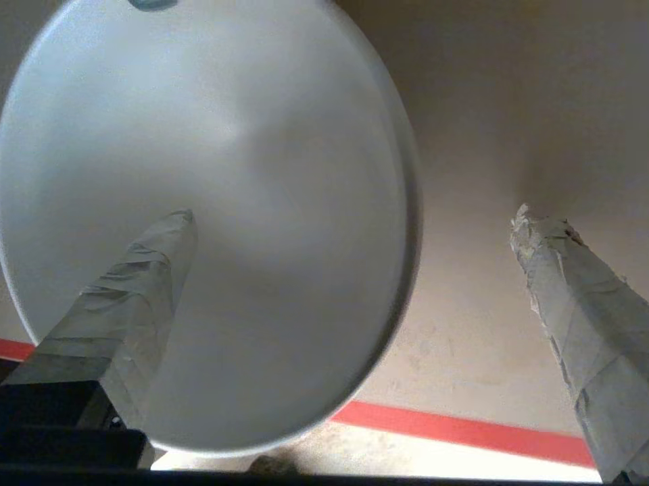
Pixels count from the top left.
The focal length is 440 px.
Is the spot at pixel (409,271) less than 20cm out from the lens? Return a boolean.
true
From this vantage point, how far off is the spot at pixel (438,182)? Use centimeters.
I'd say 14.6cm.
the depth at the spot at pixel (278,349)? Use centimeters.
The depth is 12.5cm.
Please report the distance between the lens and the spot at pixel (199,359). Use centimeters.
Its depth is about 12.6cm.
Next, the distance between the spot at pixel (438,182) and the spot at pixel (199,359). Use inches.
3.7in or so.
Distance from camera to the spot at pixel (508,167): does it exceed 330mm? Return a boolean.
false
